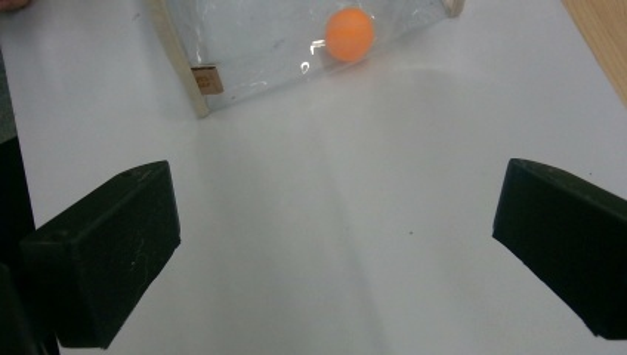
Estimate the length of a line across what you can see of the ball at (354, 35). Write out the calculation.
Physical size ~ 4.0 cm
Edges: (326, 35), (373, 35)
Size in pixels = 373 - 326 = 47 px
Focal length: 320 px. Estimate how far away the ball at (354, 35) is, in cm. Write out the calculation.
Distance from the camera = focal length * physical size / size in pixels = 320 * 4.0 / 47 = 27.2 cm
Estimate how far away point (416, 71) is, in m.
0.280
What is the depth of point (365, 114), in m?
0.275
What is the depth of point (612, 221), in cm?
6.1
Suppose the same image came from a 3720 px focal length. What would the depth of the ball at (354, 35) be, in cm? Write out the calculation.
Distance from the camera = focal length * physical size / size in pixels = 3720 * 4.0 / 47 = 316.6 cm
